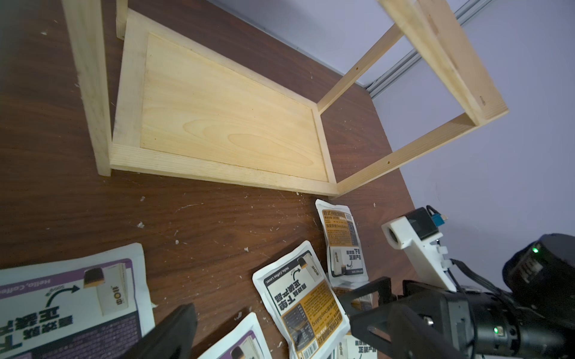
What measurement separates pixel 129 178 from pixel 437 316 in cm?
29.6

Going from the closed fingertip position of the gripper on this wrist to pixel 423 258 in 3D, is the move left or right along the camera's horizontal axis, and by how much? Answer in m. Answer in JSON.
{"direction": "right", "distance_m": 0.140}

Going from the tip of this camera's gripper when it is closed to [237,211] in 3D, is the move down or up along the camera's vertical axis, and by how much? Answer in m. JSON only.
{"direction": "up", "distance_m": 0.025}

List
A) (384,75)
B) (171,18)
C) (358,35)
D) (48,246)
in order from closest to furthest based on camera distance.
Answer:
(48,246) < (171,18) < (358,35) < (384,75)

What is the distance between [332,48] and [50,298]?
2.056ft

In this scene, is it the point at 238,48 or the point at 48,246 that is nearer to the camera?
the point at 48,246

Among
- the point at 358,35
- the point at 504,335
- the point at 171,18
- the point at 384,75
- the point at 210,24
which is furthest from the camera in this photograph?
the point at 384,75

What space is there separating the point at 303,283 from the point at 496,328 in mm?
187

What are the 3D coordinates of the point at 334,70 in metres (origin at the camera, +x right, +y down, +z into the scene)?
(0.134, -0.318, 0.572)

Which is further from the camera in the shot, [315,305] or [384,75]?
[384,75]

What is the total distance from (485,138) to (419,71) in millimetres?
256

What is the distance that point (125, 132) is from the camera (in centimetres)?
17.9

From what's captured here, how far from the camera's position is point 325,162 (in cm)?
34.1

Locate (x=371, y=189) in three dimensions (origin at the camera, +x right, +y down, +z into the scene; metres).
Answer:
(0.191, 0.000, 0.455)

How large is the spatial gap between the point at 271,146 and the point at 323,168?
100 millimetres

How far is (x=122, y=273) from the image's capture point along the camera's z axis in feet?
0.525

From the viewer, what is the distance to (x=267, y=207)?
0.886 feet

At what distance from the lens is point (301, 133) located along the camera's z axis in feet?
1.089

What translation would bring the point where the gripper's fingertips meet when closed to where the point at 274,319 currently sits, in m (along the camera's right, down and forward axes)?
(-0.015, 0.082, 0.126)

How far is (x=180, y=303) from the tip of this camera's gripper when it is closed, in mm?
135

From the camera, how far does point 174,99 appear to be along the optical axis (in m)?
0.221

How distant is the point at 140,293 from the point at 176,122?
0.153 m

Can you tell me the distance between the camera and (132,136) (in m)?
0.181

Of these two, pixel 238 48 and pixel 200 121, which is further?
pixel 238 48

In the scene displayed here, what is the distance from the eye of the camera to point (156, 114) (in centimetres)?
20.3

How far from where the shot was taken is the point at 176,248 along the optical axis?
0.192 meters

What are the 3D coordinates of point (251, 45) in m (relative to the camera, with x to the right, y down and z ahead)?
(-0.065, -0.247, 0.367)
